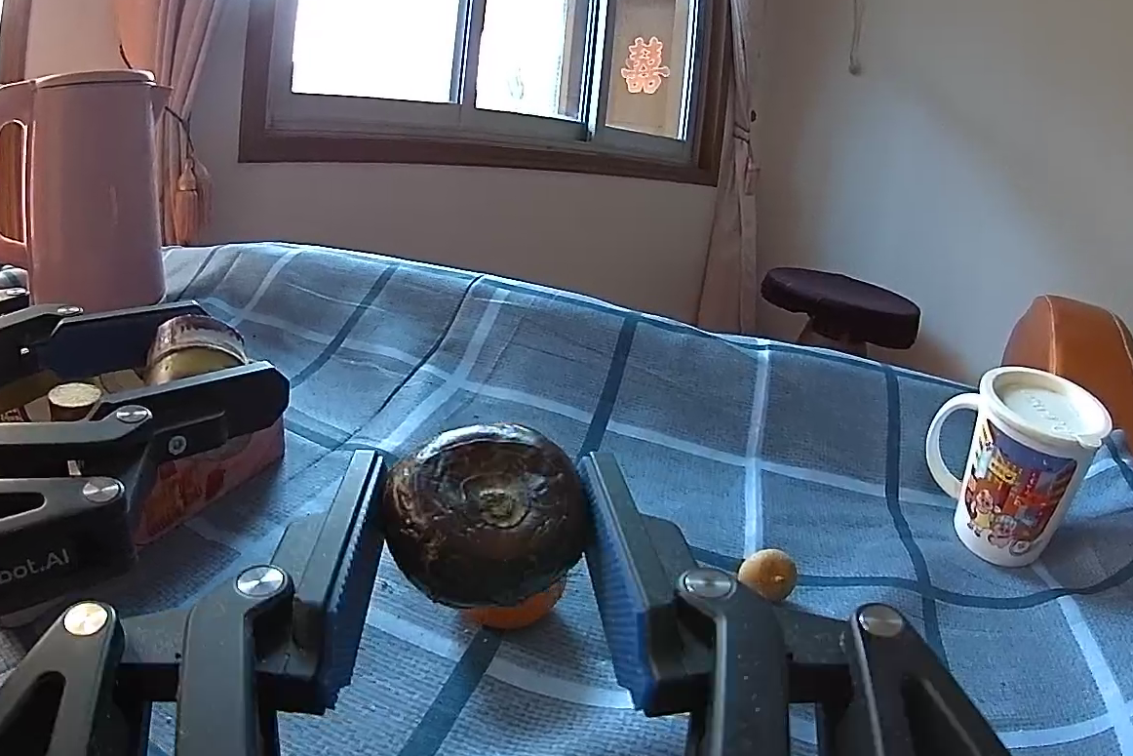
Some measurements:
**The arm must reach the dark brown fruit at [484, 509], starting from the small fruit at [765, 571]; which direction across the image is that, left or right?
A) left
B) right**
A)

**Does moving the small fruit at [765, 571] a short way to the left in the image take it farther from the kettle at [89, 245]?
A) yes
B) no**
B)

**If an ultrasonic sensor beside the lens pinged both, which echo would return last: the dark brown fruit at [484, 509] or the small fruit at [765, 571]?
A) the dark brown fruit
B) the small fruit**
B)

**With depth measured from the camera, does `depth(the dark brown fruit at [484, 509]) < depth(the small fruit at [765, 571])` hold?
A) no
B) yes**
B)

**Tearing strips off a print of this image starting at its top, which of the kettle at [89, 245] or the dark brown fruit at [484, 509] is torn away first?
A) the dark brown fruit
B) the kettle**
B)

